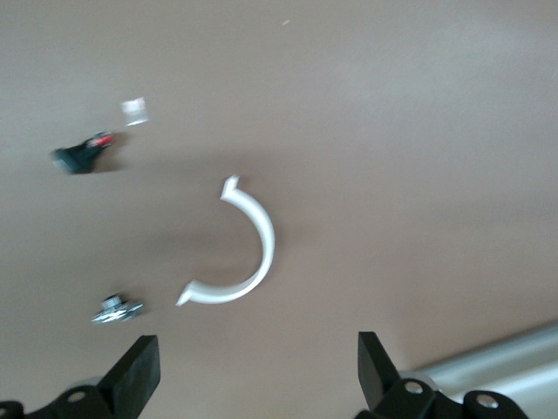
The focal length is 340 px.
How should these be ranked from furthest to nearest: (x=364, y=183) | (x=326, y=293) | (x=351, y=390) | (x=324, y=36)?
(x=351, y=390)
(x=326, y=293)
(x=364, y=183)
(x=324, y=36)

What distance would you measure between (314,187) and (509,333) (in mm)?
365

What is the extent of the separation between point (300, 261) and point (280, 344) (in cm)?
13.9

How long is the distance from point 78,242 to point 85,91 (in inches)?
8.07

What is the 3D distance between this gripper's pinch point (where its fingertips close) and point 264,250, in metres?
0.292

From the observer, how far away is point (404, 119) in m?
0.416

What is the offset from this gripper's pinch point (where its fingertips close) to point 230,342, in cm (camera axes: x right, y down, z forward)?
(-6.7, 13.4, 34.8)

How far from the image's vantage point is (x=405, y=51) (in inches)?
15.57

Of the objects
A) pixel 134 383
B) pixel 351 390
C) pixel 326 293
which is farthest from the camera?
pixel 351 390

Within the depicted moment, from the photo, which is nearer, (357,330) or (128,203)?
(128,203)

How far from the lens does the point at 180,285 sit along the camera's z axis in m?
0.487

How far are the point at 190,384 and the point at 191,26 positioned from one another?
0.514m

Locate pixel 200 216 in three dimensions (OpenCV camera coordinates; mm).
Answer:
(-110, 4, 457)

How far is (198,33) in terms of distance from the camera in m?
0.396

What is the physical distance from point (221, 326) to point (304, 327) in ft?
0.406

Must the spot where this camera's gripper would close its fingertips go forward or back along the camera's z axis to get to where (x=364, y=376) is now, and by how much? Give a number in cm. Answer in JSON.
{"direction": "back", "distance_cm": 3.0}

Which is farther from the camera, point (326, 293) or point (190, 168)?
point (326, 293)

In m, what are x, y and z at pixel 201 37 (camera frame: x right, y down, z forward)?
(-0.094, -0.208, 0.397)

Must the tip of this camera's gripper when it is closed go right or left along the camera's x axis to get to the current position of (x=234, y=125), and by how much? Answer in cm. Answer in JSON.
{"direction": "left", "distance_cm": 4.9}

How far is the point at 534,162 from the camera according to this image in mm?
425

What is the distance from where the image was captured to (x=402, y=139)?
0.422 m

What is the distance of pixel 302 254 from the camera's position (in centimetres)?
46.9

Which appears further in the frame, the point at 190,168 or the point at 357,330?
the point at 357,330

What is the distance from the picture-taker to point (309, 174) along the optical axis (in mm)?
438

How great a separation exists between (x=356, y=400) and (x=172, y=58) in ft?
1.841

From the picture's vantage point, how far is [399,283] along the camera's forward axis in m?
0.477

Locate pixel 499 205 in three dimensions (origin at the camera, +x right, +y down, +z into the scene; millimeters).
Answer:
(286, -10, 441)
